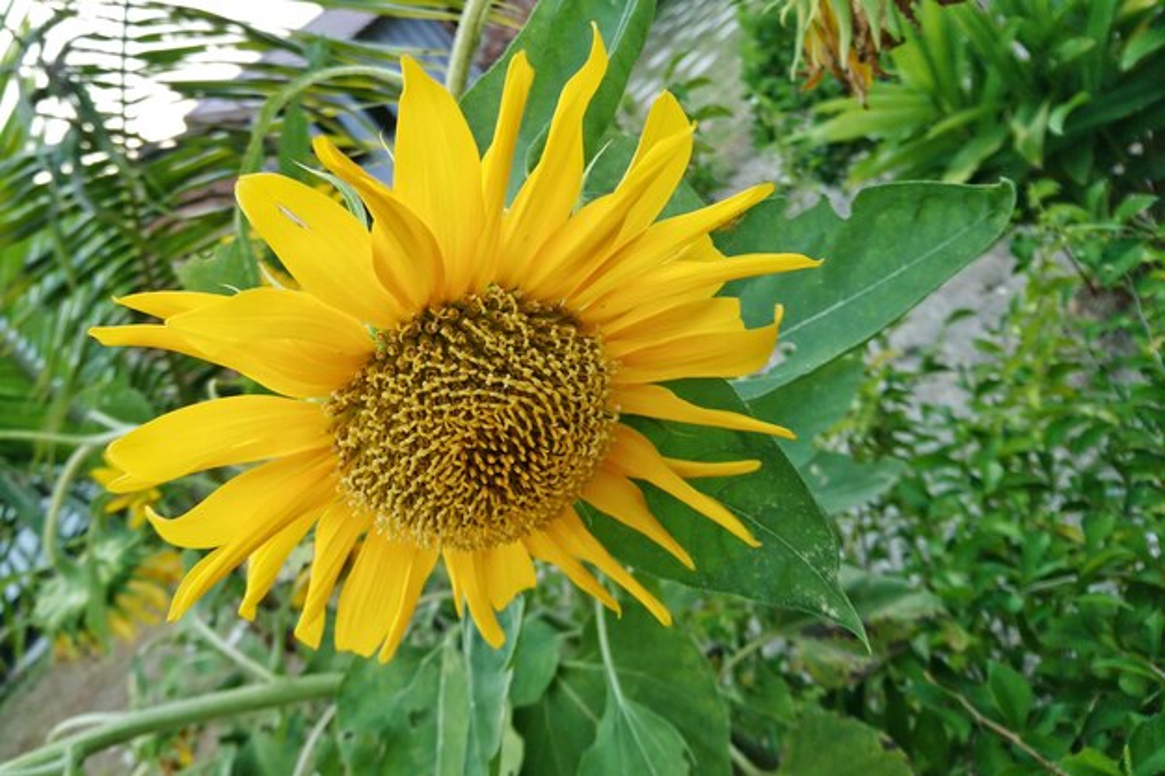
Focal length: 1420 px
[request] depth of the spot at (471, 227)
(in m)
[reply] 0.325
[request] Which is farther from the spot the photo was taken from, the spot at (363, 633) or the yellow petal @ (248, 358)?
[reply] spot at (363, 633)
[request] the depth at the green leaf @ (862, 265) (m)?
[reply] 0.382
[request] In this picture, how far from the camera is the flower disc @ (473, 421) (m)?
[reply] 0.358
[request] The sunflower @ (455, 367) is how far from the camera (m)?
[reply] 0.350
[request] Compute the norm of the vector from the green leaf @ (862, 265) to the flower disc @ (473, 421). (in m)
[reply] 0.113
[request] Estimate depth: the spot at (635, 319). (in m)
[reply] 0.346
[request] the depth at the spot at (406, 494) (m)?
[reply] 0.361
